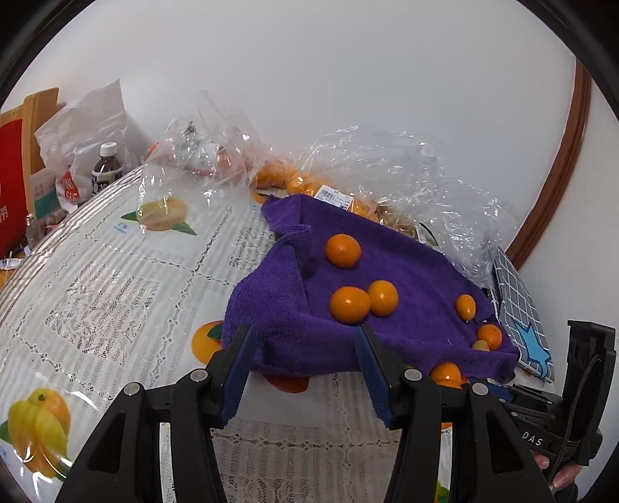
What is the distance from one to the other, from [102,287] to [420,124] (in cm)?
56.9

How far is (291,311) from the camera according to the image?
14.4 cm

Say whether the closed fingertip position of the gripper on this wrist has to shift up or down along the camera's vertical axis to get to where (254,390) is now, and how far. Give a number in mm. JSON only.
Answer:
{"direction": "down", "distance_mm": 40}

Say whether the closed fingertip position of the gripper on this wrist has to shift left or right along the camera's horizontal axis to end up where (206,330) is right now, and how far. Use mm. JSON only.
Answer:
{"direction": "left", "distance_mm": 68}

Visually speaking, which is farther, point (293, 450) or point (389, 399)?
point (293, 450)

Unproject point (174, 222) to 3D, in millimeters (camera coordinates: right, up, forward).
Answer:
(-139, 49, 220)

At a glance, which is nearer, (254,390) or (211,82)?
(254,390)

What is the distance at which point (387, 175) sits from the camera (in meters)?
0.404

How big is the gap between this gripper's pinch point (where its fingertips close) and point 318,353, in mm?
32

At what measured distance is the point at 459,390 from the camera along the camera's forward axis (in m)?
0.066

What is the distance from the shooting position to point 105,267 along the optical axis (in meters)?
0.145

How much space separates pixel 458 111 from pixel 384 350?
21.89 inches

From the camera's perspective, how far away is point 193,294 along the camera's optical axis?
0.167 m

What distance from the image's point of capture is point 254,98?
1.186ft

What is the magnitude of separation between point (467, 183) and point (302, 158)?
1.367 feet

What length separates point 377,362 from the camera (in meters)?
0.087

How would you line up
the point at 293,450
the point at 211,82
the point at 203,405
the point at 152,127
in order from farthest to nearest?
the point at 152,127, the point at 211,82, the point at 293,450, the point at 203,405

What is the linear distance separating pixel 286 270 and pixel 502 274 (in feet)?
1.631

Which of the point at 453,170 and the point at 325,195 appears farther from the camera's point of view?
the point at 453,170

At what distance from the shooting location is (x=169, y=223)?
0.215 meters

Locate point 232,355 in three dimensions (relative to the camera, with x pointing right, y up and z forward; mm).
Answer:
(-29, -35, 87)

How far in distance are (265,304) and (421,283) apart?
0.254 meters

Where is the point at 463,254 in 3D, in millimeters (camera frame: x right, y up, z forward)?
(295, 28, 375)

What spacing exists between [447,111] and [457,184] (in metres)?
0.194

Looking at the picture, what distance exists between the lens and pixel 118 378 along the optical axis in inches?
3.80

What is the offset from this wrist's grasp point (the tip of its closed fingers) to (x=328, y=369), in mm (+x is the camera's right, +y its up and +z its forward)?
(17, -38, 30)

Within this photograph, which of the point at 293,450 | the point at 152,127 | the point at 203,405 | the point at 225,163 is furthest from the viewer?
the point at 152,127
